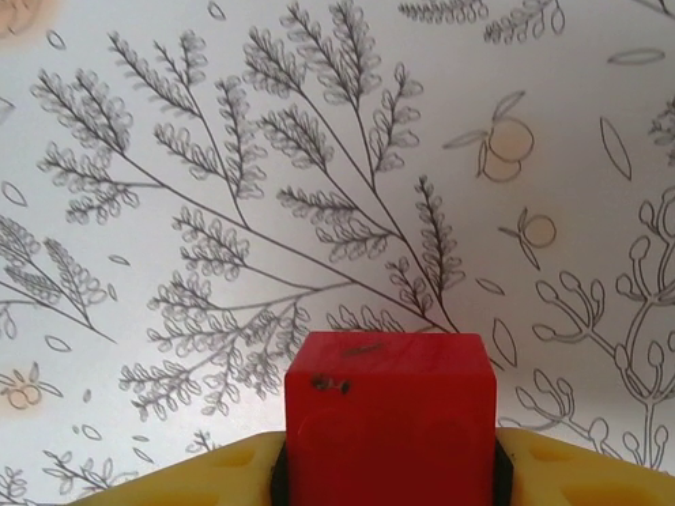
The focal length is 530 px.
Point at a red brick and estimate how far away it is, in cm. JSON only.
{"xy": [391, 437], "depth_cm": 8.0}
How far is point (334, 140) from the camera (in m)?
0.115
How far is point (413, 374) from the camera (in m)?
0.079
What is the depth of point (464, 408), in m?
0.079
